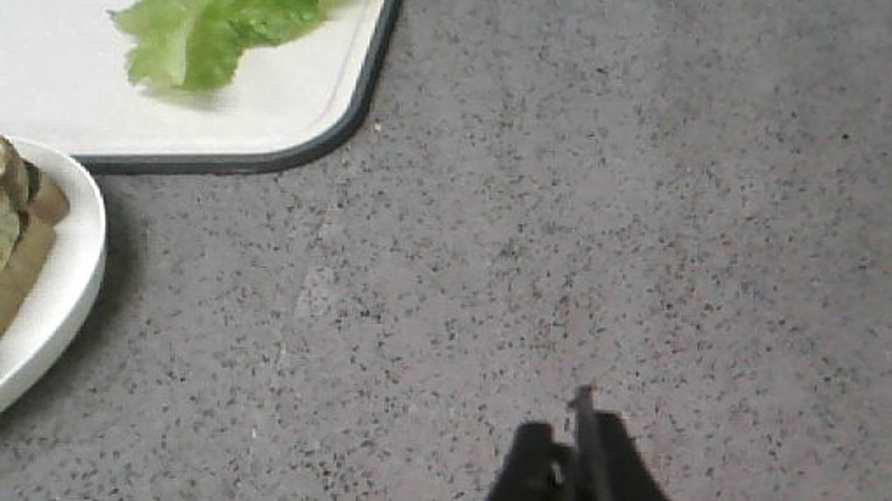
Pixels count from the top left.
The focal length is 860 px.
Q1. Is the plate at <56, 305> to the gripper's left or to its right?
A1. Left

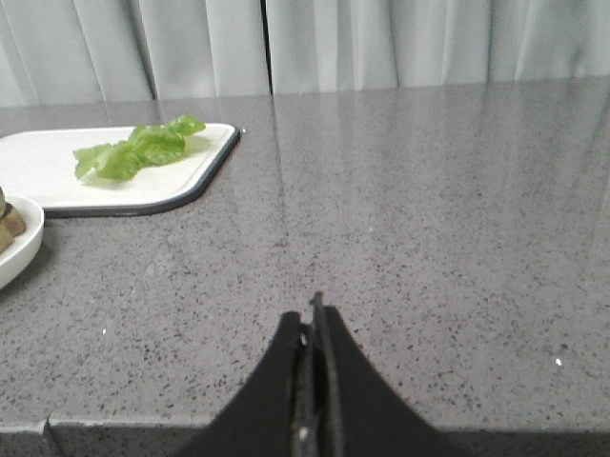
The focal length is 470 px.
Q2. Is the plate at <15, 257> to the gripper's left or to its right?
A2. Left

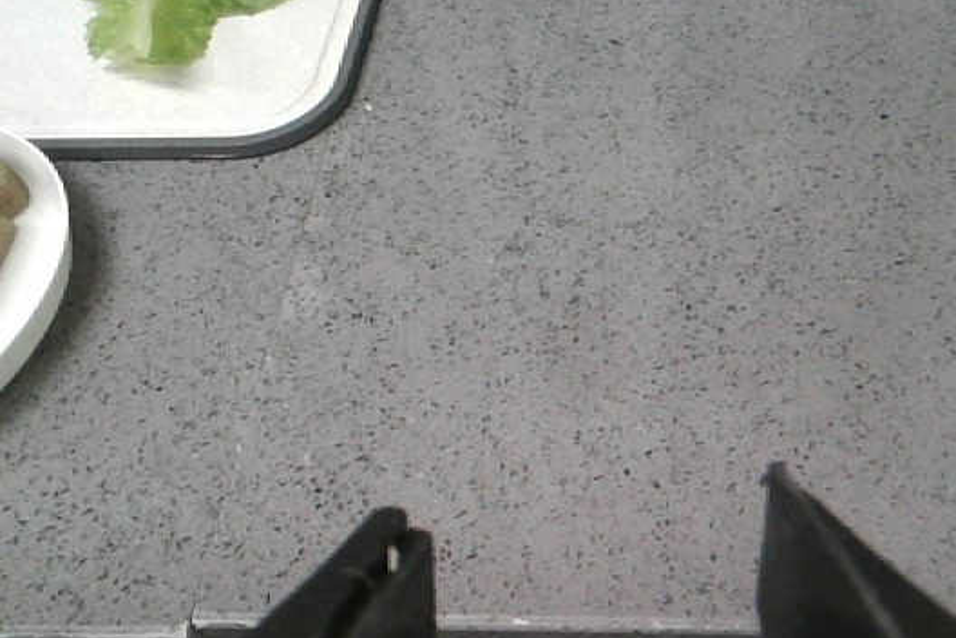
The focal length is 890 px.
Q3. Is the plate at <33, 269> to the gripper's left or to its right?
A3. Left

